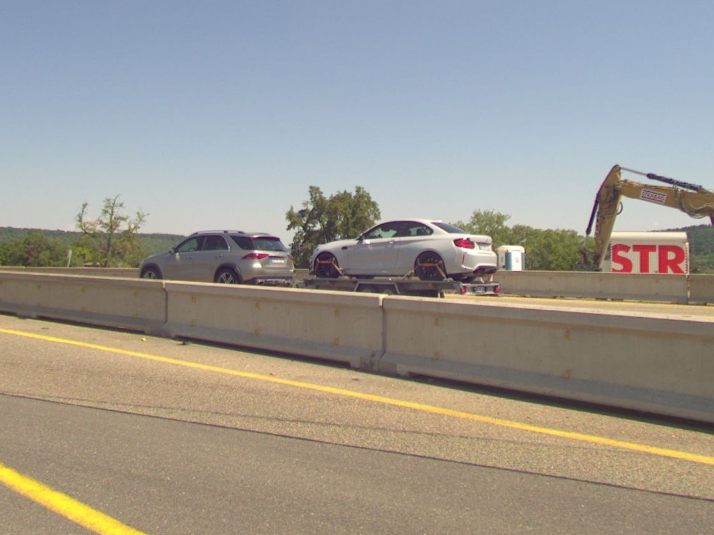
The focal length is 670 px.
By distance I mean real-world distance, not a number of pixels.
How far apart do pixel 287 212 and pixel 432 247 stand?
59.1 meters

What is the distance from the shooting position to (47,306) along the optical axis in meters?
11.7

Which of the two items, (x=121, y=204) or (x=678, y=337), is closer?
(x=678, y=337)

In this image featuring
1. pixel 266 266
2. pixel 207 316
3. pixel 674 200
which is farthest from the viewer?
pixel 674 200

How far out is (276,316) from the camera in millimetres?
8225

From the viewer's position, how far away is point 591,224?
25.7 meters

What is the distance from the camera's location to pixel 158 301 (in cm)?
983

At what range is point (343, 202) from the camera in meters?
70.8

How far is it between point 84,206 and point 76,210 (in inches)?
42.8

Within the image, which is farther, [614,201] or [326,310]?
[614,201]

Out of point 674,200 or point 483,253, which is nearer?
point 483,253

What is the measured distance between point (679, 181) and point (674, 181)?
0.16 meters

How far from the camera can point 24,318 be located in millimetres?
11957

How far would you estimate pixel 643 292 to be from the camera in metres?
19.0

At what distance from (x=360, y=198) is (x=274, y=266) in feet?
187

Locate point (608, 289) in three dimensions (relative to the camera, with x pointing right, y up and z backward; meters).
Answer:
(7.17, -0.58, -19.62)

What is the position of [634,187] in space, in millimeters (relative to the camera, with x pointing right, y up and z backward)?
(9982, 2843, -24614)

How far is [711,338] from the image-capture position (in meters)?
5.18

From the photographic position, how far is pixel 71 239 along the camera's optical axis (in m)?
71.8

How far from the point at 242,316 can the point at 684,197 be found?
19.8 meters

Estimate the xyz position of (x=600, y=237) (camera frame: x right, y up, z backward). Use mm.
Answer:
(8996, 1116, -25370)

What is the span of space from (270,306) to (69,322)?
16.0 ft

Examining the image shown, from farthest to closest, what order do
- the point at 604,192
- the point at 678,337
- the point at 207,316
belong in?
the point at 604,192, the point at 207,316, the point at 678,337
